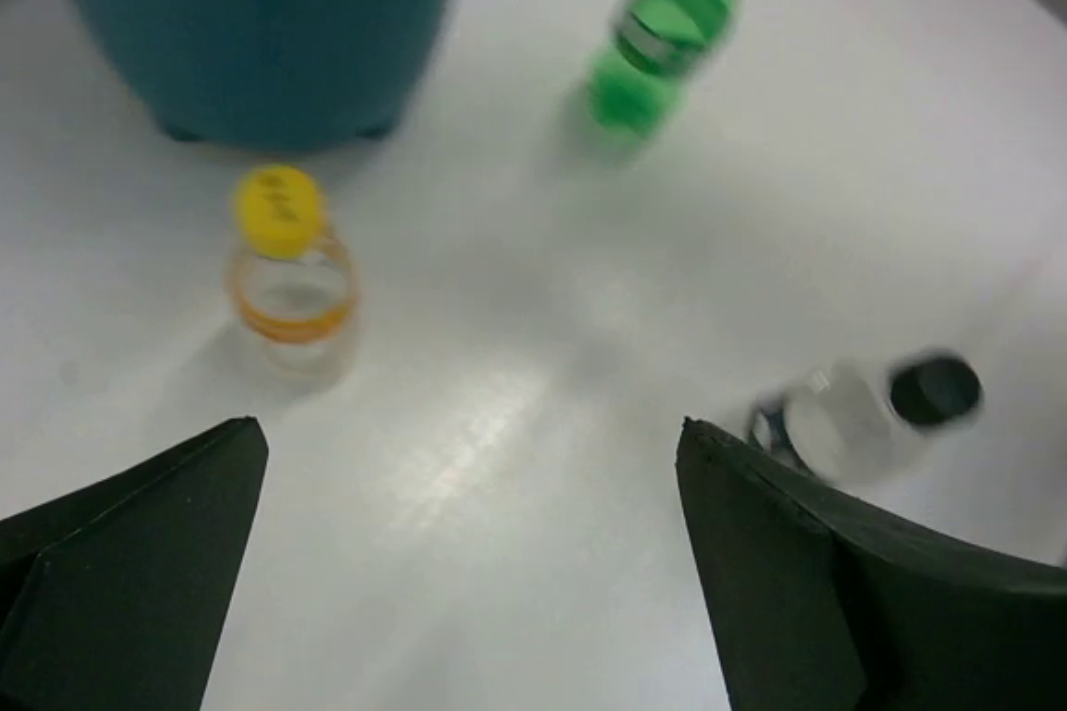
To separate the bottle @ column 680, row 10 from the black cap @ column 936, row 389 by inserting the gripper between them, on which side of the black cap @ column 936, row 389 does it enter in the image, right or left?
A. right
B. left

B

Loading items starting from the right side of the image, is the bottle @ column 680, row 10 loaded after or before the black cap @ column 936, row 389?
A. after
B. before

A

